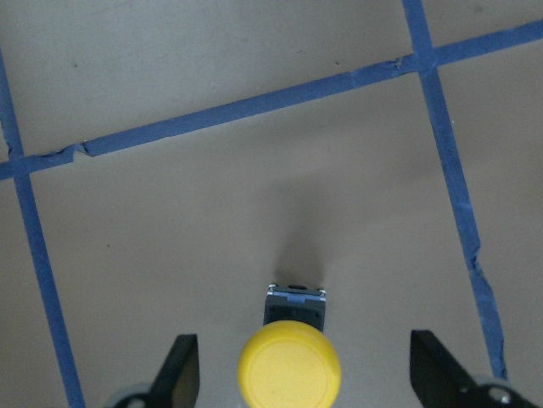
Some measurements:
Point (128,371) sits 23.1 centimetres from the camera.
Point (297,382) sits 15.5 centimetres from the camera.
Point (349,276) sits 21.7 centimetres from the camera.
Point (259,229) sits 22.2 centimetres from the camera.
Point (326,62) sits 21.7 centimetres from the camera.
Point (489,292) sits 21.0 centimetres from the camera.
